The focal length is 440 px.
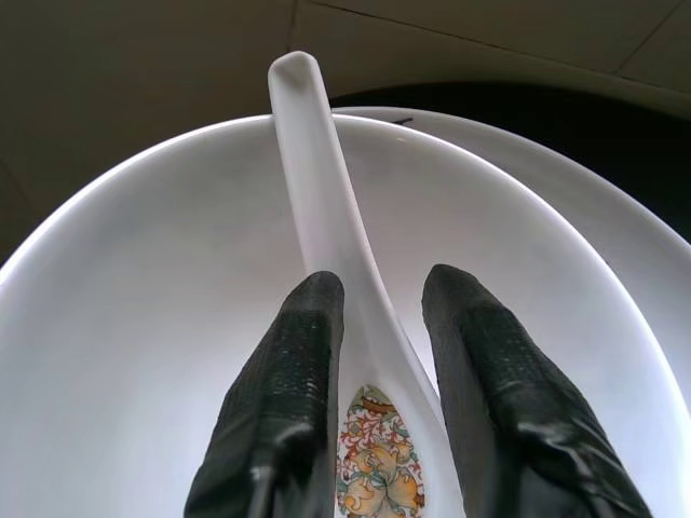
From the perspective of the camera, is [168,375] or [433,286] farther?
[168,375]

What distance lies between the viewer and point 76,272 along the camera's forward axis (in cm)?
10.7

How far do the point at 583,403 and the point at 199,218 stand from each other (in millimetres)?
113

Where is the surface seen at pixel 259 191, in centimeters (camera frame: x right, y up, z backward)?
(-2.7, 2.0, -14.0)

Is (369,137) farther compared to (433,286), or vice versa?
(369,137)

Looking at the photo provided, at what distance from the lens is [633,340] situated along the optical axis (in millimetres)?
119

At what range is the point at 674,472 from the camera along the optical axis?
109 mm

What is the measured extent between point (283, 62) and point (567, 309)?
0.372ft

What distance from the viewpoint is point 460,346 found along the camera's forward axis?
70 millimetres

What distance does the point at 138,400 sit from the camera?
12.6cm

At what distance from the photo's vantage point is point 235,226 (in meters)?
0.14

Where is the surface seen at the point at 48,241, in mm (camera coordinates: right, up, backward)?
(-67, 3, -98)

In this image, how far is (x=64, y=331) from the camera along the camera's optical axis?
10.9 cm

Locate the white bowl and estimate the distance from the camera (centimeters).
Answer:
[140, 323], 12.8 centimeters

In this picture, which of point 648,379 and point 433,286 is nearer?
point 433,286

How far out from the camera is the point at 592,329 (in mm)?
126

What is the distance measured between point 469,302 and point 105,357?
0.10 metres

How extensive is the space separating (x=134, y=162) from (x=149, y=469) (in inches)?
3.40
